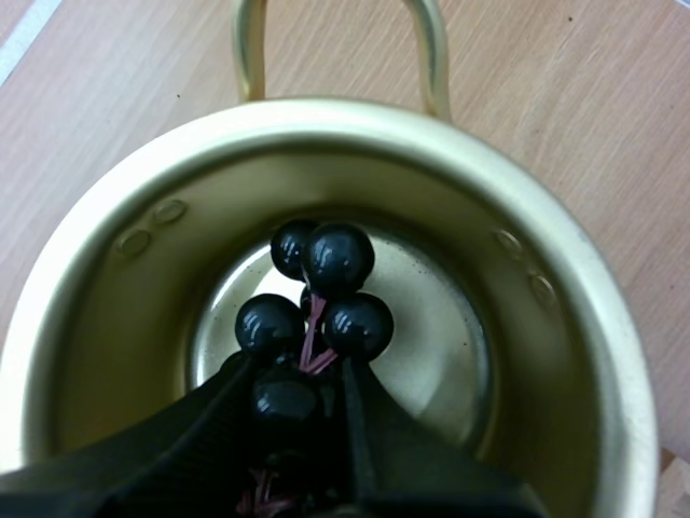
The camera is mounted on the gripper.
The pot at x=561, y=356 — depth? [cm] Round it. 11 cm
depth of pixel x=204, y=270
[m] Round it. 0.16 m
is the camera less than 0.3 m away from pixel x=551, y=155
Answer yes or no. Yes
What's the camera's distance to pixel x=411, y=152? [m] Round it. 0.10 m
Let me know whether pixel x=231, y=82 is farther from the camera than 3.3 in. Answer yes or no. Yes
